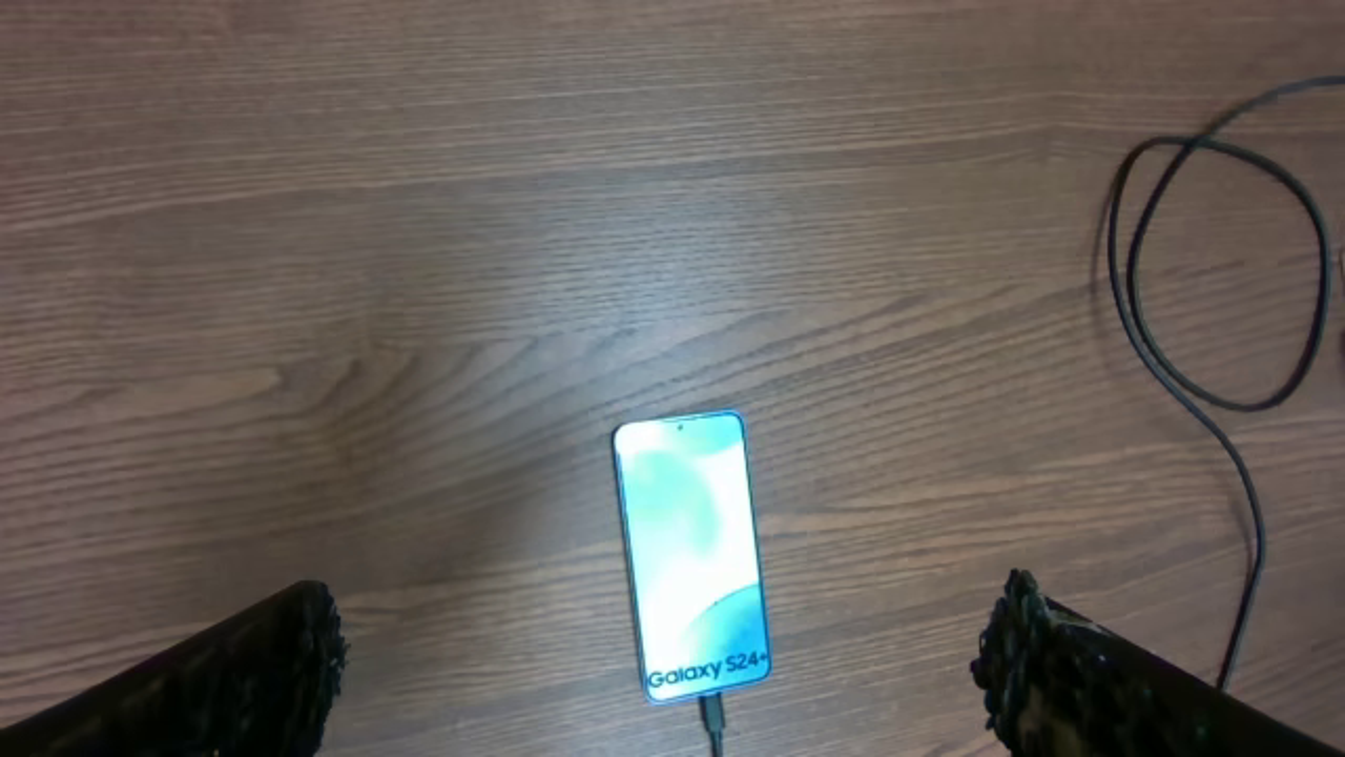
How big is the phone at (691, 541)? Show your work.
Real span ≈ 15.7 cm
Endpoints: (677, 418), (709, 691)
Apparent span = √((709 − 677)² + (691 − 418)²) = 275 px
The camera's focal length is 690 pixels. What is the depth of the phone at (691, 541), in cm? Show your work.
Distance from the camera = focal length × real span / apparent span = 690 × 15.7 / 275 = 39.4 cm
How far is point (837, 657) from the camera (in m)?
0.416
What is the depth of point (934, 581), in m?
0.431
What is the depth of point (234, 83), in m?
0.352
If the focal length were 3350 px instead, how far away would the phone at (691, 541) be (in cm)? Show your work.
Distance from the camera = focal length × real span / apparent span = 3350 × 15.7 / 275 = 191.3 cm
